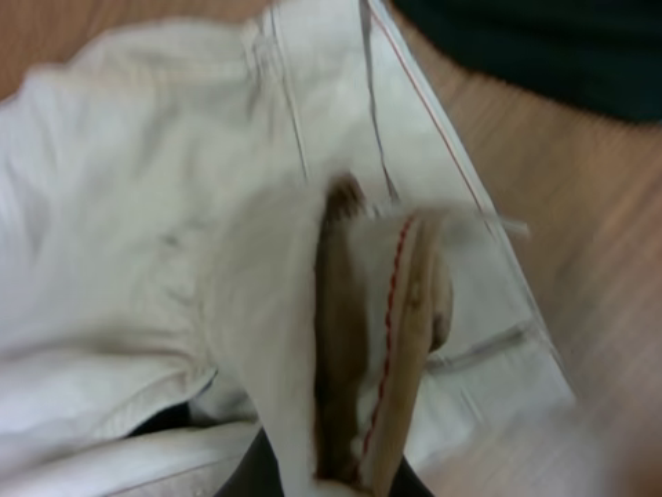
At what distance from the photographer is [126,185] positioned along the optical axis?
0.235m

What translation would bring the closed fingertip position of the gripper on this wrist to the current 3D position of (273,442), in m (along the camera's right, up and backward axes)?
(-0.007, 0.005, 0.028)

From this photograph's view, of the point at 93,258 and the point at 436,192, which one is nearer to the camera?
the point at 436,192

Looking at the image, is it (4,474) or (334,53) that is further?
(4,474)

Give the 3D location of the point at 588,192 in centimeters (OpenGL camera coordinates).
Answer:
(12.3, 2.7, -21.5)

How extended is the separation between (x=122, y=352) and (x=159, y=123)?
0.406 ft

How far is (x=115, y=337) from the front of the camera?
24.4cm

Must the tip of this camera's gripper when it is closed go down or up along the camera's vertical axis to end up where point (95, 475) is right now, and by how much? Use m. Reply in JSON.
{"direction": "down", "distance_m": 0.083}

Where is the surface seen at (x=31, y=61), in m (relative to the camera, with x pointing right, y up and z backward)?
(-0.177, 0.110, -0.258)

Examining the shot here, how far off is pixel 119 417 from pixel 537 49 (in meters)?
0.271

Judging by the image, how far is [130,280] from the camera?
246 mm

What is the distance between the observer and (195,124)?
0.729ft

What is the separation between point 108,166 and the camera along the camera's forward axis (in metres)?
0.232

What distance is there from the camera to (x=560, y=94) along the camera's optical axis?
0.204 meters

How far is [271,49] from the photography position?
21.3 cm

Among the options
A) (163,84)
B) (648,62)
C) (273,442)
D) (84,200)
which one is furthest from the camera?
(84,200)

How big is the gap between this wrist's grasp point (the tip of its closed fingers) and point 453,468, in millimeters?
180

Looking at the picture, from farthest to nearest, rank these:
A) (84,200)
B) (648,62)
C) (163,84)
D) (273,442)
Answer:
1. (84,200)
2. (163,84)
3. (648,62)
4. (273,442)

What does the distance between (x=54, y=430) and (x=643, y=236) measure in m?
0.320

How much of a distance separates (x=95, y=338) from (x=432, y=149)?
20.8cm

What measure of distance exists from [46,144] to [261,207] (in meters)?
0.120

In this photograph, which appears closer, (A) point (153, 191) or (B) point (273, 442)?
(B) point (273, 442)

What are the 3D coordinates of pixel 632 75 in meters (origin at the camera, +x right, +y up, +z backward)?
(0.126, 0.073, -0.188)

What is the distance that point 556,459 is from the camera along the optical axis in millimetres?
229

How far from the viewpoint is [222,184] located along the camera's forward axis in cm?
23.1

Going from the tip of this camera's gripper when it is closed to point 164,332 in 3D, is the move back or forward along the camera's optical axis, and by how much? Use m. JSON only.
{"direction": "forward", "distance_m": 0.140}

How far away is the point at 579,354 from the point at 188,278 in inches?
7.98
